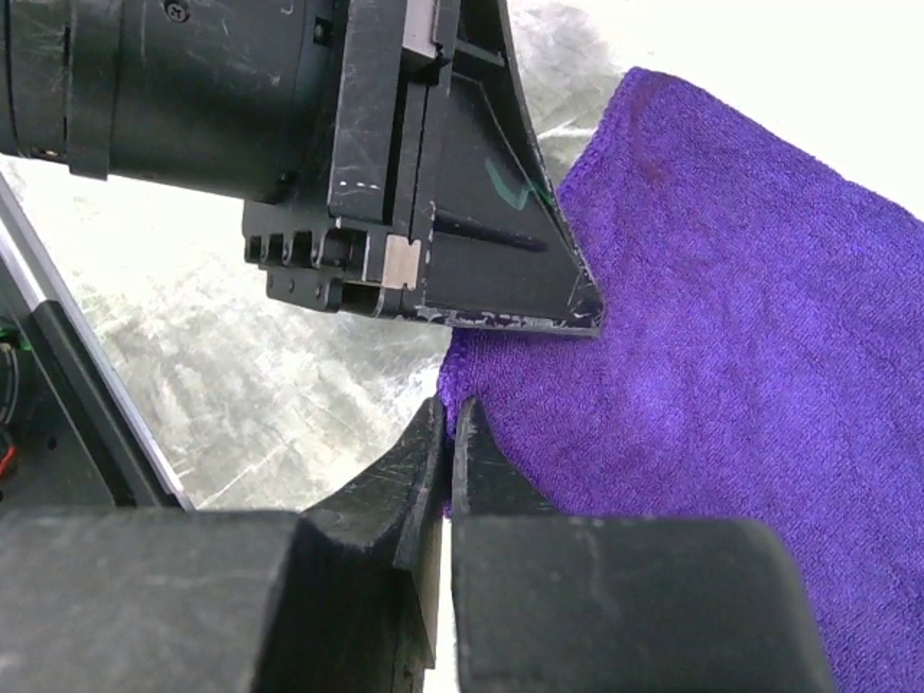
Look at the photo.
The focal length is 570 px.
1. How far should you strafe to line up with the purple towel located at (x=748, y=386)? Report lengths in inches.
3.7 inches right.
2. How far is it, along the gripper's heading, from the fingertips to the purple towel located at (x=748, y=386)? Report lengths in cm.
Roughly 2.4 centimetres ahead of the tips.
